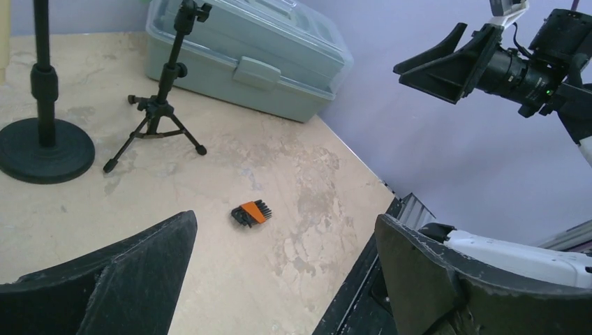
Estimate depth: the point at (570, 98). Measure in centimetres. 37.6
Which of the point at (92, 123) and the point at (509, 155) is at the greater distance from the camera? point at (509, 155)
Can you tell me whether the point at (236, 265) or the point at (116, 90) is closer to the camera? point at (236, 265)
Compute the depth of the point at (78, 89) in camera coordinates. Measure in centimetres. 51.0
I'm checking: the point at (276, 142) further than 40 centimetres from the camera? (yes/no) yes
